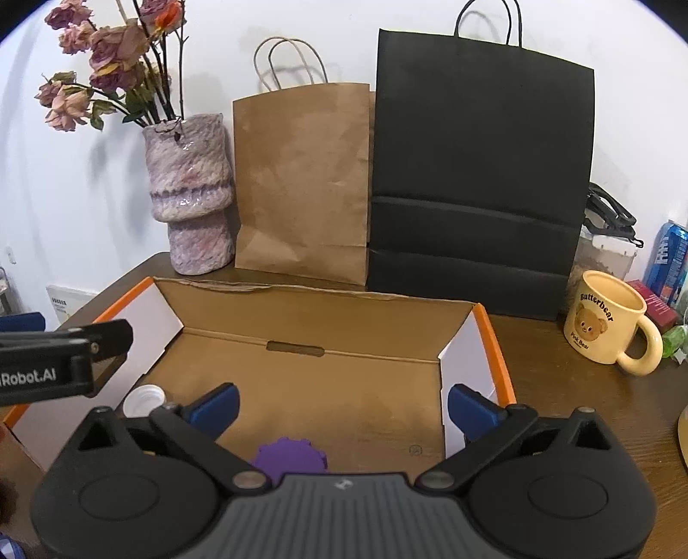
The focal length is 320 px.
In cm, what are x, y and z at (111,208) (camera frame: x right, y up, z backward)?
(-53.3, 23.2, -55.7)

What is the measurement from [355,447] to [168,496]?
18.9 centimetres

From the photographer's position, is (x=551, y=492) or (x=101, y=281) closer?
(x=551, y=492)

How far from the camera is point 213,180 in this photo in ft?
1.291

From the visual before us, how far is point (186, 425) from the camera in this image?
7.5 centimetres

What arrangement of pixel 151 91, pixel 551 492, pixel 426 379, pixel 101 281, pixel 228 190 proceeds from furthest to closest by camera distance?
1. pixel 101 281
2. pixel 228 190
3. pixel 151 91
4. pixel 426 379
5. pixel 551 492

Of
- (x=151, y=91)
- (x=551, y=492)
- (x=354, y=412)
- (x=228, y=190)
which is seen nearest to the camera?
(x=551, y=492)

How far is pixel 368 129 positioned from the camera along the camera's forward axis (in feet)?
1.143

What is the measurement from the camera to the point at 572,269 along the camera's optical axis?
0.325 m

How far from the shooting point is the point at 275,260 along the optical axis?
1.455 ft

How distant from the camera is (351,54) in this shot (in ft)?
1.099

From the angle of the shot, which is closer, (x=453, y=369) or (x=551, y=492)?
(x=551, y=492)

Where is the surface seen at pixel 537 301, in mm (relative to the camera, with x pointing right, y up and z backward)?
(238, 11, -345)

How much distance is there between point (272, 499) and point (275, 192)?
412 mm

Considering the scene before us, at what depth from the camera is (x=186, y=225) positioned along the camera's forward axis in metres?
0.414

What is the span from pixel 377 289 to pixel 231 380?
0.685ft

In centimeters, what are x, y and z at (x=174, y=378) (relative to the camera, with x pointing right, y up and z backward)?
(-16.2, -6.5, -26.9)

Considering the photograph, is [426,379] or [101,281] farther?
[101,281]

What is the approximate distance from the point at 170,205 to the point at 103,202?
379 mm

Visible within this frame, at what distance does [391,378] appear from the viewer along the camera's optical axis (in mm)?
277

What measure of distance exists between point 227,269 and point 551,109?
48.6 cm

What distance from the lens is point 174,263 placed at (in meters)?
0.451

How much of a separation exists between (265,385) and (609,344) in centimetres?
36.4
